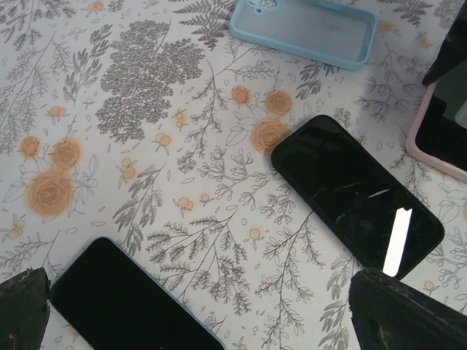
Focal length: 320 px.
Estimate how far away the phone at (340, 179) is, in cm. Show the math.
Real size ≈ 15.1 cm
Opposite edges: (295, 131), (419, 262)
Apparent size = √((419 - 295)² + (262 - 131)²) = 180 px
Distance from the camera = focal length × real size / apparent size = 320 × 15.1 / 180 = 26.8 cm
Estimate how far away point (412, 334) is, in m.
0.067
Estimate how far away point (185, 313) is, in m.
0.257
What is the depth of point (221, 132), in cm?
31.8
